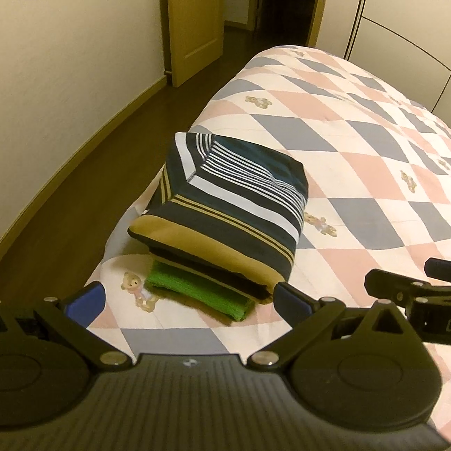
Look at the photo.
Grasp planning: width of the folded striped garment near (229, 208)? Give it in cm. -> 22.8
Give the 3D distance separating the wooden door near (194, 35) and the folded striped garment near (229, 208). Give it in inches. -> 68.4
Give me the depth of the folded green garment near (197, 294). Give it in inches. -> 14.4
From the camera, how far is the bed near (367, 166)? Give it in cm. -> 53.2
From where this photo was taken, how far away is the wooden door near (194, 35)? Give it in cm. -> 149.2
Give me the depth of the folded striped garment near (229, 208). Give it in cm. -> 35.9
